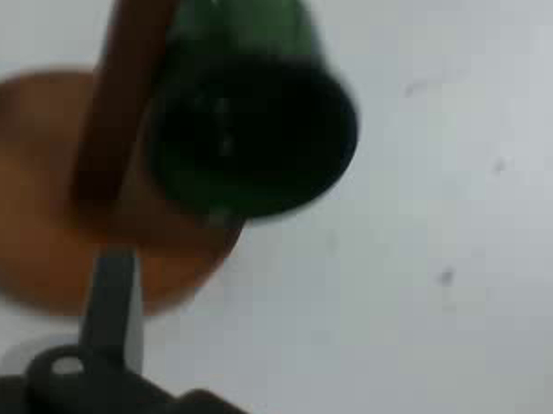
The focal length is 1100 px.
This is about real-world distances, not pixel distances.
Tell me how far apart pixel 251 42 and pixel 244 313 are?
0.484 feet

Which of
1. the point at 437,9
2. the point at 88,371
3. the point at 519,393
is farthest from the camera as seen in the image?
the point at 437,9

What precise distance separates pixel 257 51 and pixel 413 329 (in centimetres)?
18.6

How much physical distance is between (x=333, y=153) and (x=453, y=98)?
0.804ft

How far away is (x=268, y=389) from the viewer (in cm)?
49.0

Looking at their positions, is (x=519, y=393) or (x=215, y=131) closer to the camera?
(x=215, y=131)

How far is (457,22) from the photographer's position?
733mm

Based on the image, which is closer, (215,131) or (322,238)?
(215,131)

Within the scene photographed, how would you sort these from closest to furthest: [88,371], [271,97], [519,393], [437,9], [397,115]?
[88,371]
[271,97]
[519,393]
[397,115]
[437,9]

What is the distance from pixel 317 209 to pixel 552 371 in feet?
0.450

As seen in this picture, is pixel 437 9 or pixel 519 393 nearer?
pixel 519 393

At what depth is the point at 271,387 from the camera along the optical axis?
1.612 ft

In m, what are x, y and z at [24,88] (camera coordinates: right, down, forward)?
(-0.125, -0.059, 0.536)

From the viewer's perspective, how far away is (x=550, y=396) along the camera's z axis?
1.768 feet

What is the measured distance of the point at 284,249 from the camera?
0.549 meters

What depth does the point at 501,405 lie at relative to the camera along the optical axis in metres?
0.526

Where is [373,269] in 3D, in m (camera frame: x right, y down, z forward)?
(0.048, 0.031, 0.559)

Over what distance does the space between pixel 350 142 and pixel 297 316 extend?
112 mm

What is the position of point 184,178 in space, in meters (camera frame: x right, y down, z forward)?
(-0.038, -0.012, 0.459)

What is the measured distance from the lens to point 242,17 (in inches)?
16.97

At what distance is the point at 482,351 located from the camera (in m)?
0.545

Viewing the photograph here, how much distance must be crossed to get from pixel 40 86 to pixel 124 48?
0.413 ft

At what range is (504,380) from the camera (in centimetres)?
53.7
